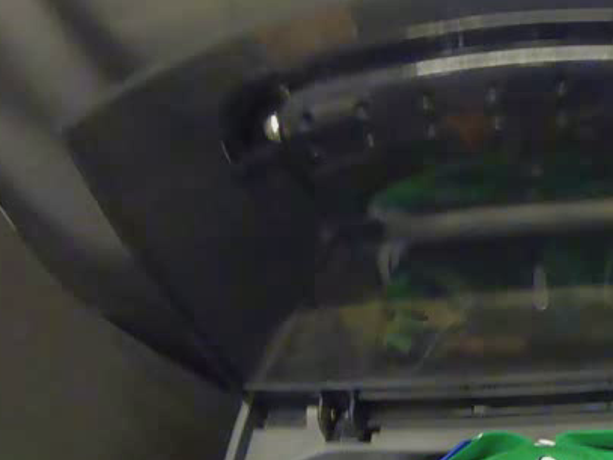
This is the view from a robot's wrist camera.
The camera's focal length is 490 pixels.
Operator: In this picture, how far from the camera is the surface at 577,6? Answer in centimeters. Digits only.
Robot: 12.9
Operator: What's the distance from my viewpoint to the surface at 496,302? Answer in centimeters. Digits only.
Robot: 20.9
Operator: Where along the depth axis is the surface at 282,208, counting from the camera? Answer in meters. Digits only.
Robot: 0.214
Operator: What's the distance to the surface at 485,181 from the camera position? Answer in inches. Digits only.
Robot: 6.9
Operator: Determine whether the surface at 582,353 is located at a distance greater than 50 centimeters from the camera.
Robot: no
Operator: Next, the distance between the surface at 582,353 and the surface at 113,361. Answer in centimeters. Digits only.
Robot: 29.7
